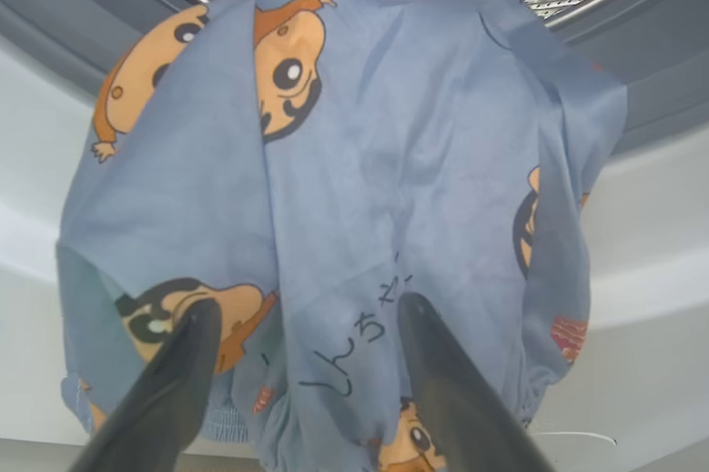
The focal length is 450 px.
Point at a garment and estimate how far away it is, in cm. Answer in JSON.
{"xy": [348, 147], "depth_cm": 11.0}
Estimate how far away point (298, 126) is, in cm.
10.8
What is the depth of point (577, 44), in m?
0.158
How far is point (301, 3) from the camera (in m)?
0.115
